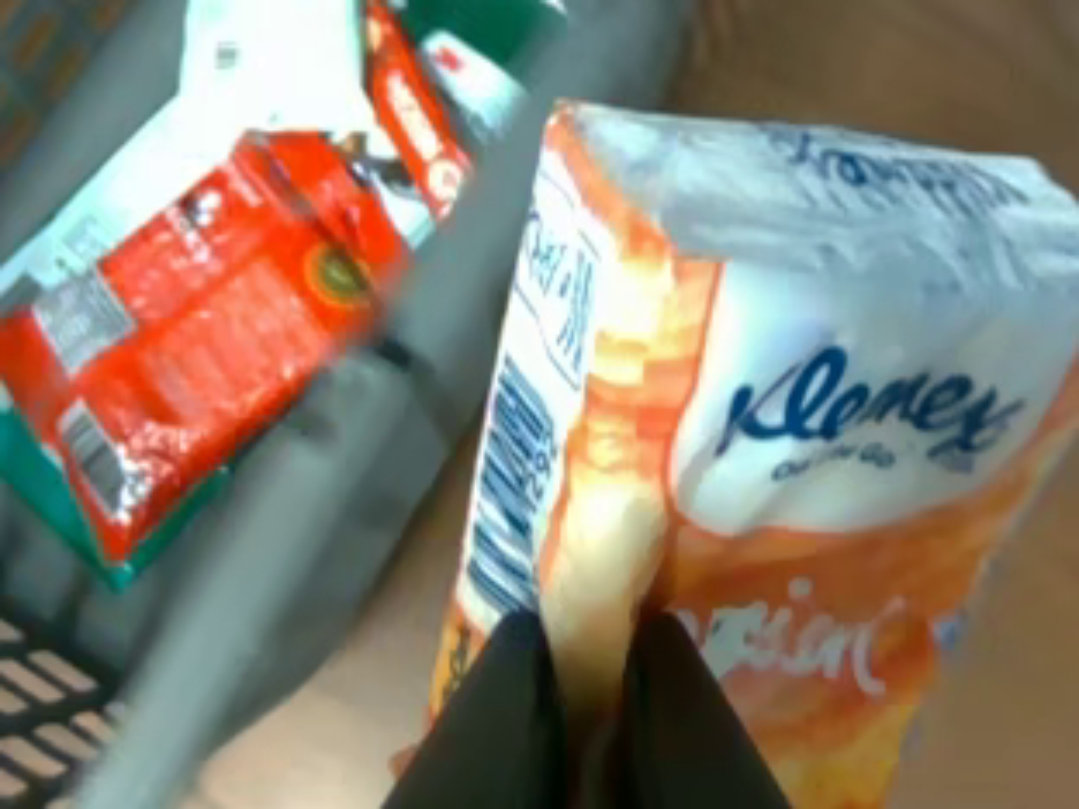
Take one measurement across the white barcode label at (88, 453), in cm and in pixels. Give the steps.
Physical size ≈ 4.1 cm
Edges: (63, 420), (125, 503)
Size in the image = √((125 - 63)² + (503 - 420)²) = 104 px
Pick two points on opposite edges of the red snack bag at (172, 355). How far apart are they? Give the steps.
Physical size ≈ 15.9 cm
Edges: (47, 447), (379, 205)
Size in the image = √((379 - 47)² + (447 - 205)²) = 411 px
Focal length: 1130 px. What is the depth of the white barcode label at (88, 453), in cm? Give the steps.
Distance = focal length · physical size / size in the image = 1130 · 4.1 / 104 = 44.5 cm
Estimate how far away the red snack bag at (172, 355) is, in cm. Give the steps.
Distance = focal length · physical size / size in the image = 1130 · 15.9 / 411 = 43.7 cm
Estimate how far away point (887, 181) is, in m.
0.094
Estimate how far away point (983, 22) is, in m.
0.532
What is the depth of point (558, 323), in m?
0.088
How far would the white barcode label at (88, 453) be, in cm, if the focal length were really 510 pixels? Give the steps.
Distance = focal length · physical size / size in the image = 510 · 4.1 / 104 = 20.1 cm
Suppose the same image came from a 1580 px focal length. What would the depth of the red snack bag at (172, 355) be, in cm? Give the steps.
Distance = focal length · physical size / size in the image = 1580 · 15.9 / 411 = 61.1 cm
